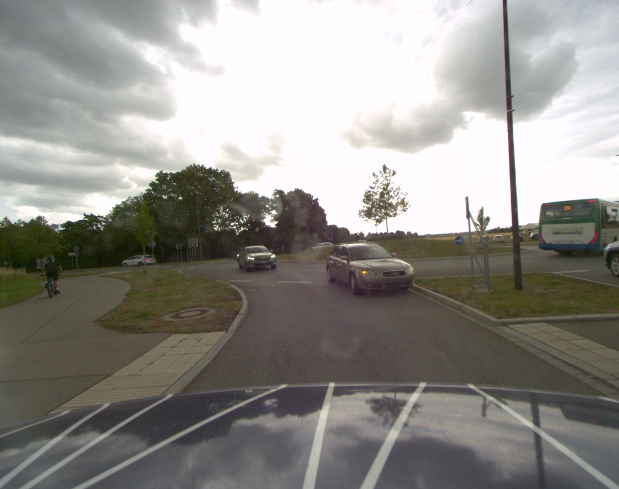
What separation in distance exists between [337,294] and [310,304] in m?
1.37

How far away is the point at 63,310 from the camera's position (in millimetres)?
8862

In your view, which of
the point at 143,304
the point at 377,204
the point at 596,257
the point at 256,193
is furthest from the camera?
the point at 256,193

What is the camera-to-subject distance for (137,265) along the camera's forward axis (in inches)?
1528

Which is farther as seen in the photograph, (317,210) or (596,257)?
(317,210)

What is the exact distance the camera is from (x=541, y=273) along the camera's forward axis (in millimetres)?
9441

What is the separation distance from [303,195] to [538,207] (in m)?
49.5

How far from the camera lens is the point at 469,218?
6.38 m

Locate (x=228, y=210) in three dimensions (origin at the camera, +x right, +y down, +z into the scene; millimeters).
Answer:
(-15549, -6602, 54671)

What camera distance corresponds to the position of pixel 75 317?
7.65 meters

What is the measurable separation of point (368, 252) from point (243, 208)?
47.8 m

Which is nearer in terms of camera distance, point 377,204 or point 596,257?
point 596,257

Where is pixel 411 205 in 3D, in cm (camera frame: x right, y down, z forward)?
(976, -370, 2474)

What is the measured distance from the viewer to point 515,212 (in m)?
6.19

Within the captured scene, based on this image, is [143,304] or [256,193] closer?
[143,304]

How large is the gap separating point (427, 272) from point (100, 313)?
1147 centimetres

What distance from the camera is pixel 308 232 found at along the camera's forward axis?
61.2m

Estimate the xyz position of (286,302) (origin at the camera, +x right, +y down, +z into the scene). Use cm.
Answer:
(-62, 167, 783)

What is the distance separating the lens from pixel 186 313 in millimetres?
7000

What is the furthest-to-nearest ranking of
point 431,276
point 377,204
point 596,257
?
1. point 377,204
2. point 596,257
3. point 431,276

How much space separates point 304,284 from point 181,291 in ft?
15.5

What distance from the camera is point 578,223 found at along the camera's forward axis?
12.3 m

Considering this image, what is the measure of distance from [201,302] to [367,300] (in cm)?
492
